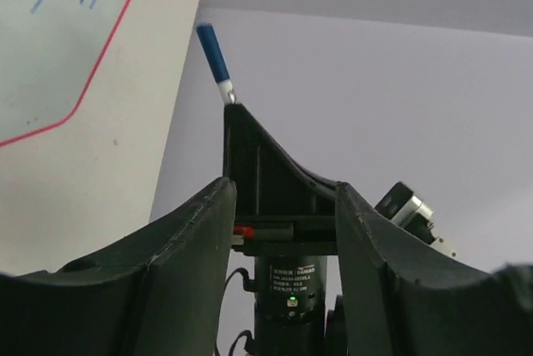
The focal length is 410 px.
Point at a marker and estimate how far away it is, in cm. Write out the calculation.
Pixel: (205, 31)
Edge pixels: (202, 24), (232, 102)
Size in pixels = sqrt((232 - 202)^2 + (102 - 24)^2) = 84 px
True size: about 5.9 cm
Depth = focal length * true size / size in pixels = 410 * 5.9 / 84 = 28.8 cm
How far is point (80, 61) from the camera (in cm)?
43.4
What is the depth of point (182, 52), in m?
0.859
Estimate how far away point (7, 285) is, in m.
0.040
